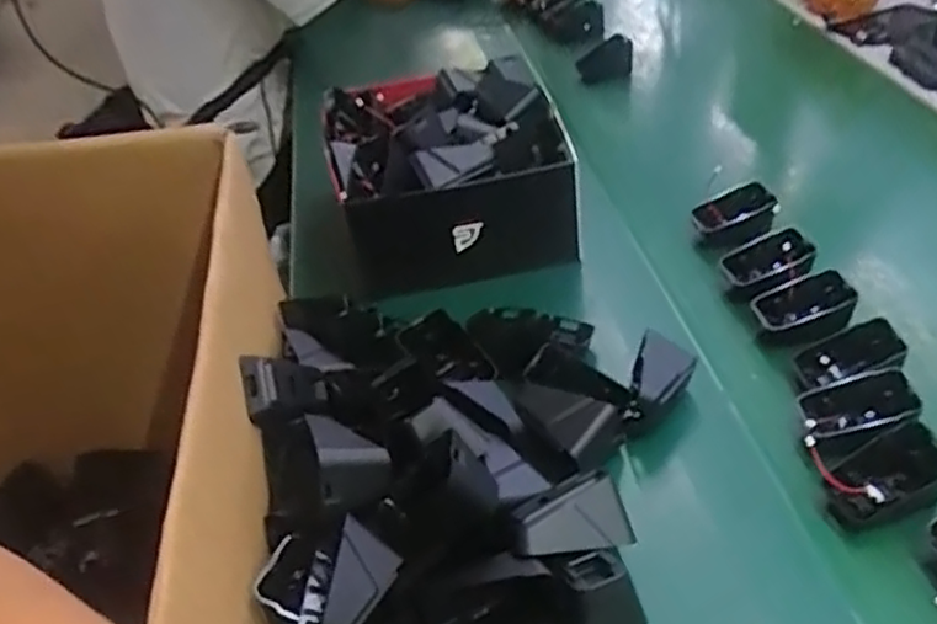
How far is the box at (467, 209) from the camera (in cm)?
75.2
